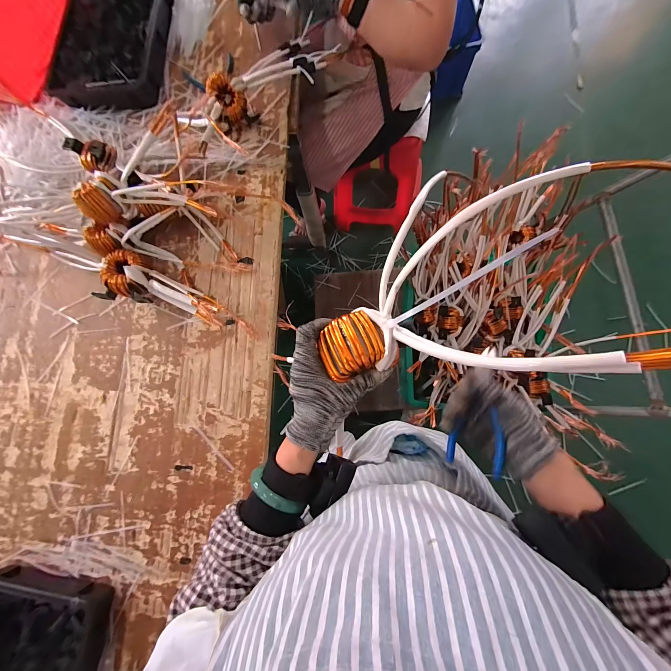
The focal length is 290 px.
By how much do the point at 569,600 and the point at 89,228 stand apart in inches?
32.04

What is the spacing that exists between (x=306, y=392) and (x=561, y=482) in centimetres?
28.5

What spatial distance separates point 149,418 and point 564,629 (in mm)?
642

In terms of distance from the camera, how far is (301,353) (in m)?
0.295

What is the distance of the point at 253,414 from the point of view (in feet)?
1.763

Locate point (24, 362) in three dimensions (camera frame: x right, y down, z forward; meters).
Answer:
(-0.676, 0.058, 0.621)

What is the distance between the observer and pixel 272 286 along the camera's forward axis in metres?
0.583

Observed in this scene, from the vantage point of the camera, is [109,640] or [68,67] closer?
[109,640]

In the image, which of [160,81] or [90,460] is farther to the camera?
[160,81]

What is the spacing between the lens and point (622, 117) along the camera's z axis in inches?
53.33

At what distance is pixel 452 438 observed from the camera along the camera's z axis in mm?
379

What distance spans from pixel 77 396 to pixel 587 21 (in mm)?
2985

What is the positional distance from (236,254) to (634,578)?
0.697 meters

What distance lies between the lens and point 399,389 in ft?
3.470

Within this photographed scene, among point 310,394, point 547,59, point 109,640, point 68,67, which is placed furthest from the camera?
point 547,59

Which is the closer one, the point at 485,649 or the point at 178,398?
the point at 485,649

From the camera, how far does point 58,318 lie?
0.625 metres

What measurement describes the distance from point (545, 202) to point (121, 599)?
139.2cm

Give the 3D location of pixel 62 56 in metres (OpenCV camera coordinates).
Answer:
(-0.598, -0.610, 0.625)

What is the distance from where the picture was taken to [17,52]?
2.191 ft

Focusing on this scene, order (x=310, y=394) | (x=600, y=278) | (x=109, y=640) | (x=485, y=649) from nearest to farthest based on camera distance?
(x=485, y=649) < (x=310, y=394) < (x=109, y=640) < (x=600, y=278)

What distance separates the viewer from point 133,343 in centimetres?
59.8

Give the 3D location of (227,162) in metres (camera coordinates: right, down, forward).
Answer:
(-0.244, -0.390, 0.643)
